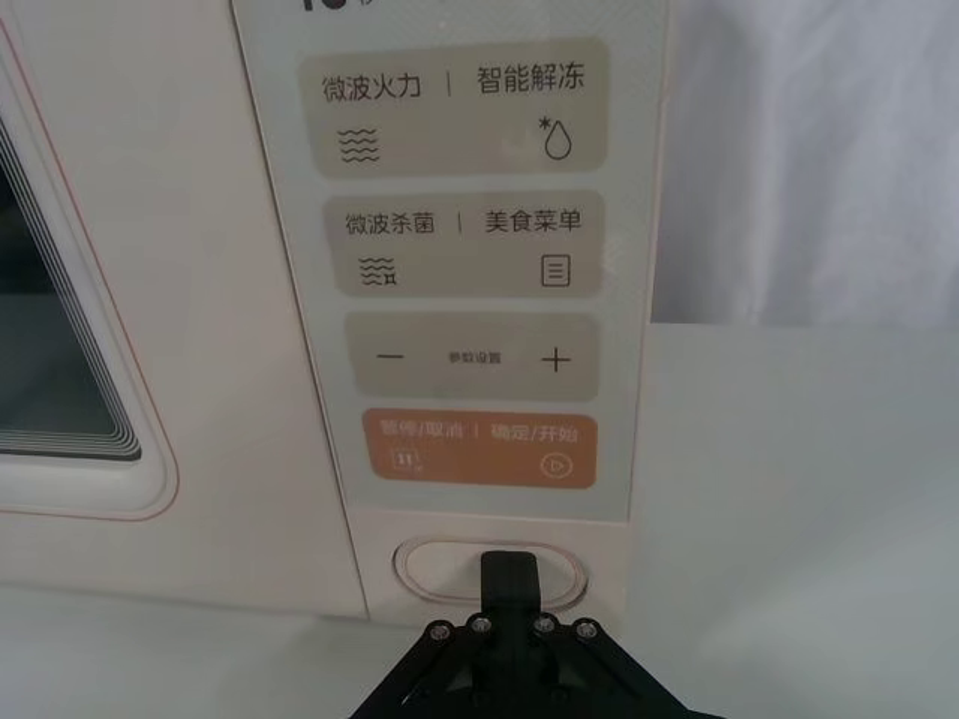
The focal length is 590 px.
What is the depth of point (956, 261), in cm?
42.1
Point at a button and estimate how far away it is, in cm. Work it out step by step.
Location: (441, 355)
Edges: (351, 357), (598, 357)
Apparent size = 598 - 351 = 247 px
True size ≈ 5.8 cm
Depth = focal length * true size / apparent size = 590 * 5.8 / 247 = 13.9 cm
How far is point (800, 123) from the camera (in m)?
0.400
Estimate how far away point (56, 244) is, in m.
0.144
